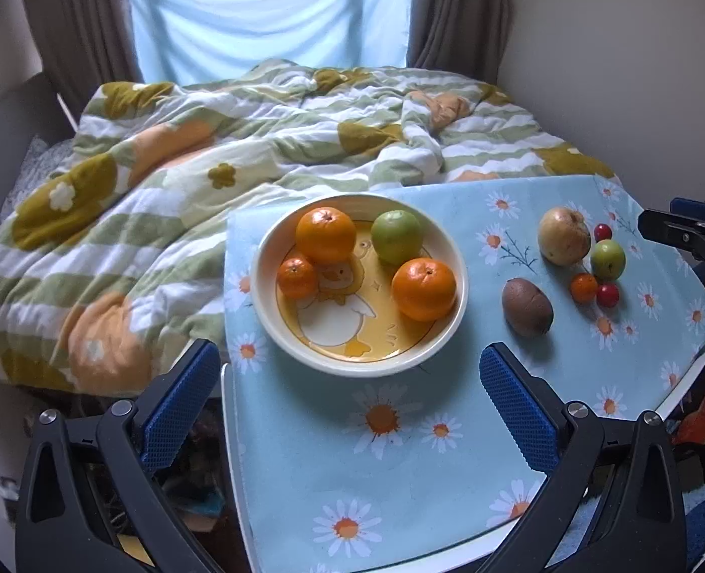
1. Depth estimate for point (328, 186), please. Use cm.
roughly 61.3cm
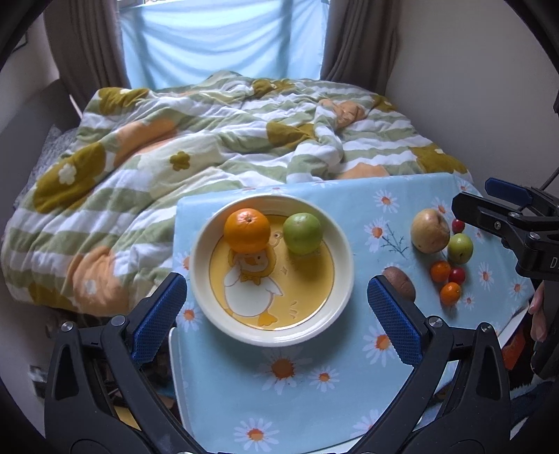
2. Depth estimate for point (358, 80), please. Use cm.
roughly 119.9cm
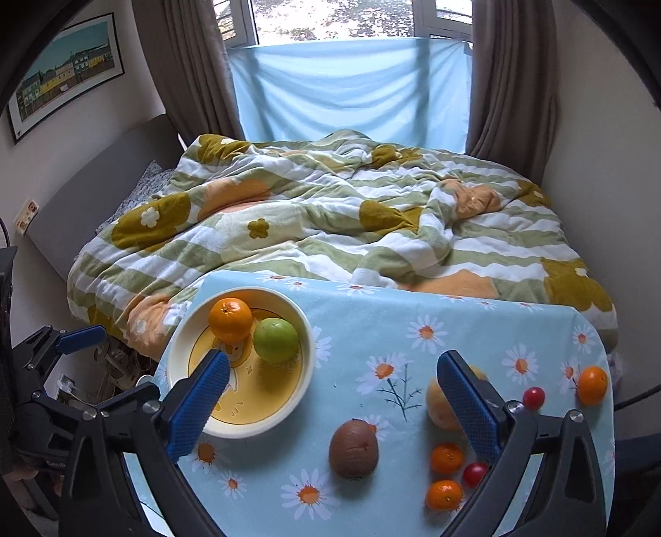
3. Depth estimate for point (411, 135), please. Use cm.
roughly 119.1cm
